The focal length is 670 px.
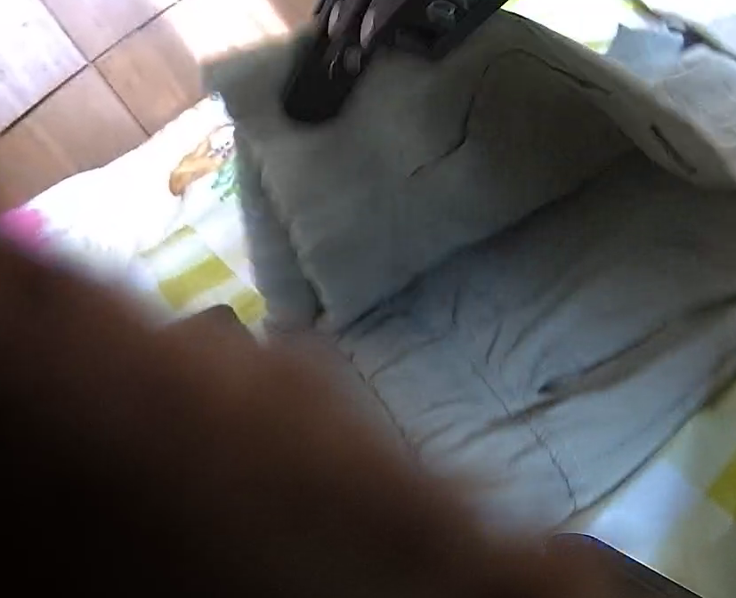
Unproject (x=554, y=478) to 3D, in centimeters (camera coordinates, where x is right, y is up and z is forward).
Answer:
(6.2, -5.7, 20.7)

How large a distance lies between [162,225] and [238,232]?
8.03 inches

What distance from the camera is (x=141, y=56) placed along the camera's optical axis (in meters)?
2.11

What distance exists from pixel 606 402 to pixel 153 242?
0.57 m

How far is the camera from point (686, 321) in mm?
219

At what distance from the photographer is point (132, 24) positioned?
6.759 feet

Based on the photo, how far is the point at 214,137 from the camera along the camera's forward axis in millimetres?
854

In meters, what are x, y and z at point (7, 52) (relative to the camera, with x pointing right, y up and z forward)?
(-1.183, 0.866, 1.917)

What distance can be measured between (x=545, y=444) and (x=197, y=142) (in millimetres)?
841

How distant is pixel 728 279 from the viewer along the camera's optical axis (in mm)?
219

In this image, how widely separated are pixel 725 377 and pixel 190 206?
0.61 meters

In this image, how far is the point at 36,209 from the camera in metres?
1.13

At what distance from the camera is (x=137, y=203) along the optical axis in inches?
34.39

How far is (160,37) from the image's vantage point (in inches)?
83.17

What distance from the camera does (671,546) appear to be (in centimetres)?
18.0

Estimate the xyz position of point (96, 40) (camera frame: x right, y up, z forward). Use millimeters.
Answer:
(-893, 905, 2028)
